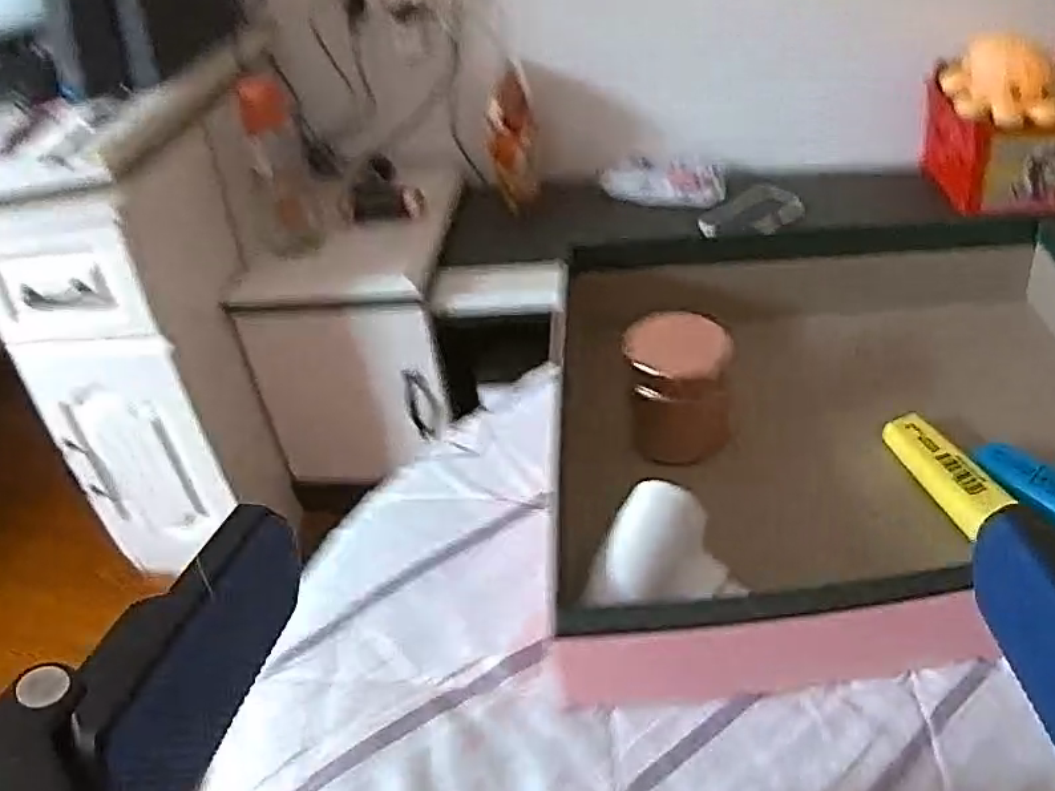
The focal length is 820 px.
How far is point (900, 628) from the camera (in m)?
0.24
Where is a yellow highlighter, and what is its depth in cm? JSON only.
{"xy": [942, 471], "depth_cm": 32.0}
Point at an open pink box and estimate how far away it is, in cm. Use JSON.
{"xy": [756, 644], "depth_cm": 23.9}
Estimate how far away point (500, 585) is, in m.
0.30
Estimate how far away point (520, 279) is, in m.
1.09
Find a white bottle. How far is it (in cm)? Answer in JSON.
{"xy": [655, 540], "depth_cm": 25.7}
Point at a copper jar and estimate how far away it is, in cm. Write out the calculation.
Location: (676, 388)
Edge pixels: (678, 310), (678, 465)
Size in the image = 465 - 310 = 155 px
Real size ≈ 6.8 cm
Depth = focal length · real size / size in the image = 820 · 6.8 / 155 = 36.0 cm
